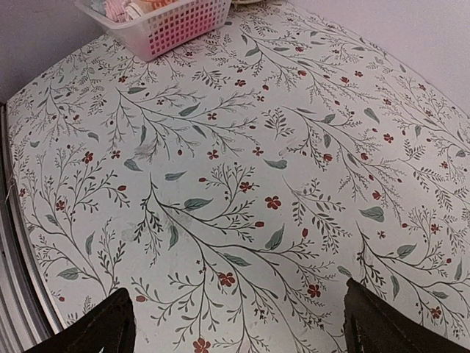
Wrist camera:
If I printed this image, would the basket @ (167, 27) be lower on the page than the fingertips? no
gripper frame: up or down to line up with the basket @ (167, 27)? up
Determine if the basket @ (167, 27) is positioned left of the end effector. yes
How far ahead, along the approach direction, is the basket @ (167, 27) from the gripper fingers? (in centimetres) about 36.1 centimetres
